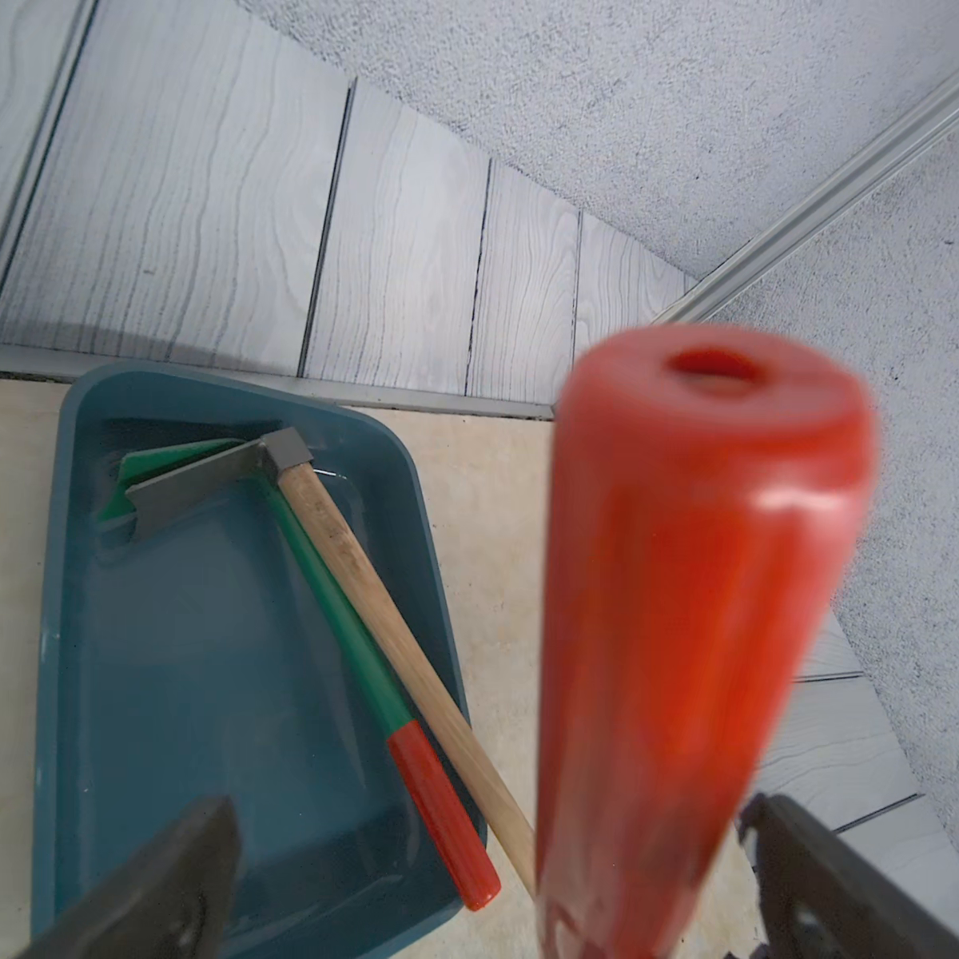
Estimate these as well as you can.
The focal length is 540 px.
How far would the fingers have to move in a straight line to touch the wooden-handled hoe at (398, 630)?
27.9 cm

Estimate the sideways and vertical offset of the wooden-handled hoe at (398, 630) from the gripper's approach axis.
left 5.4 cm; down 14.7 cm

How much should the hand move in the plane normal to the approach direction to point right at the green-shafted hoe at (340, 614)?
left 9.5 cm; down 14.0 cm

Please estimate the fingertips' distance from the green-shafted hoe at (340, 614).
29.2 cm

